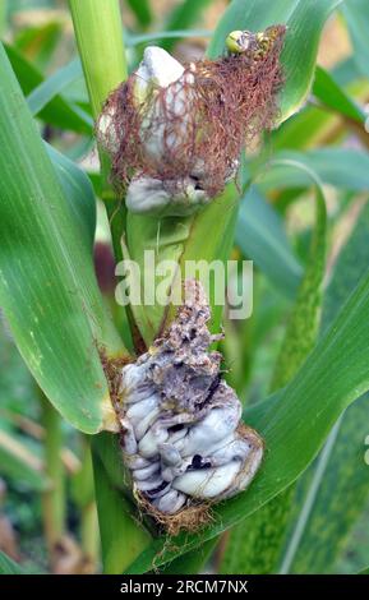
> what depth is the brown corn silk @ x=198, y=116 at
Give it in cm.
61.8
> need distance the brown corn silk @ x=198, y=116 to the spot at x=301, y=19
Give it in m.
0.116
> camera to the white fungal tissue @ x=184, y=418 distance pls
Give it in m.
0.630
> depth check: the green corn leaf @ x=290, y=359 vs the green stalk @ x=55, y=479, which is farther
green stalk
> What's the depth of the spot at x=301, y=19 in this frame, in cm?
69.9
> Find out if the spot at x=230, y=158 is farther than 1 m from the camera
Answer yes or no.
No.
